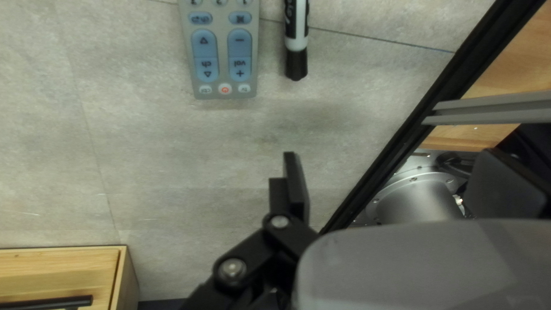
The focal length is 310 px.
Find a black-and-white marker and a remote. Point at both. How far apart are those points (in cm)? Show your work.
Black-and-white marker: pixel (296, 43), depth: about 21.1 cm
Remote: pixel (221, 57), depth: about 20.6 cm
Difference in the image plane: about 5.2 cm
Depth difference = 21.1 - 20.6 = 0.5 cm
Straight-line distance = sqrt(difference in the image plane^2 + depth difference^2) = sqrt(5.2^2 + 0.5^2) = 5.2 cm
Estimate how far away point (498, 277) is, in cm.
6.8
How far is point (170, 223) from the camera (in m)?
0.41
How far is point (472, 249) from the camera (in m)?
0.07
